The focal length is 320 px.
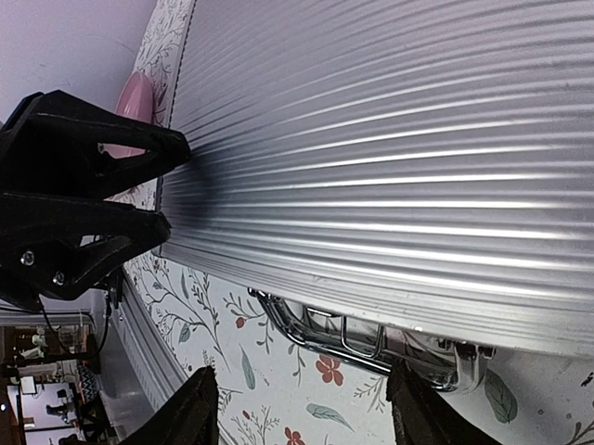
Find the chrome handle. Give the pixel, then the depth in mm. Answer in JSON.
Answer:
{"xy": [371, 343], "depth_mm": 130}

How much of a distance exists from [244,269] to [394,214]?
52 mm

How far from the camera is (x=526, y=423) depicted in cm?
7.8

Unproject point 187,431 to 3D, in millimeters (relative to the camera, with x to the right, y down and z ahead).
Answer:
(-28, 54, 65)

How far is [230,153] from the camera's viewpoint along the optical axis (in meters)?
0.108

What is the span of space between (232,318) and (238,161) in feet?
0.458

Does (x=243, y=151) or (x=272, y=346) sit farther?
(x=272, y=346)

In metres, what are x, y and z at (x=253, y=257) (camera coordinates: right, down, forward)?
(-0.013, 0.011, 0.093)

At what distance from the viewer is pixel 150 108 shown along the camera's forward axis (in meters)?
0.366

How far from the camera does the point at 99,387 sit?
2.226ft

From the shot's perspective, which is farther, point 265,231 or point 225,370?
point 225,370

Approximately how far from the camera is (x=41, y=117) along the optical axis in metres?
0.105

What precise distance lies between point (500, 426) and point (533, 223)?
96 millimetres

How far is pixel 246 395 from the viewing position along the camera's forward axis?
0.194 m

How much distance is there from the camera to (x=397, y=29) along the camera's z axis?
0.062 metres

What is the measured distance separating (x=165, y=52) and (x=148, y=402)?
0.489m

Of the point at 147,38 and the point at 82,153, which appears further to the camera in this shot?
the point at 147,38

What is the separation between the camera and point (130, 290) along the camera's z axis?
39.9 cm
